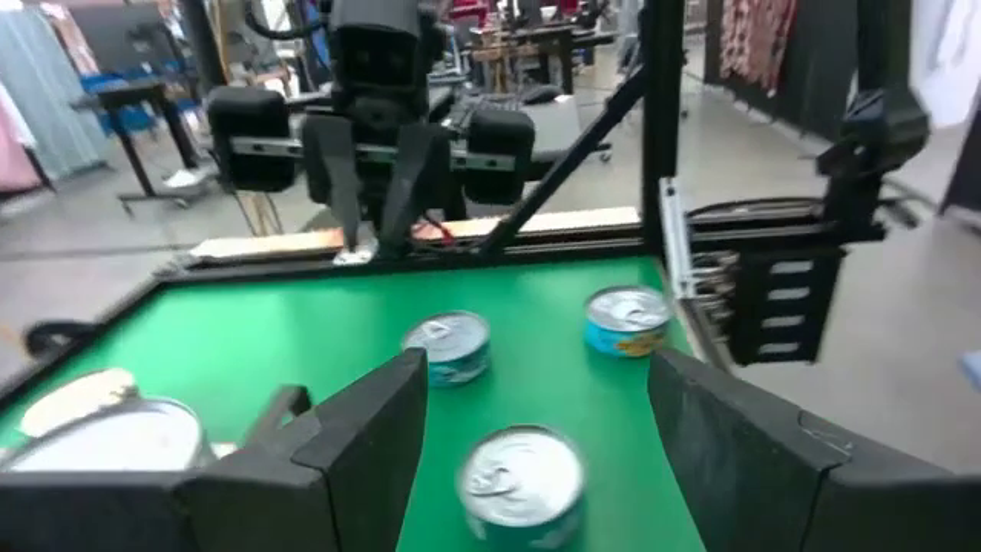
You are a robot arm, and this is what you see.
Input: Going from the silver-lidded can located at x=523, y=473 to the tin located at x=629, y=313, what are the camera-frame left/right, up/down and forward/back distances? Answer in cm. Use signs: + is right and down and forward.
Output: +11.1, -9.8, +14.9
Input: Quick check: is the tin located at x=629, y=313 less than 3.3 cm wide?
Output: no
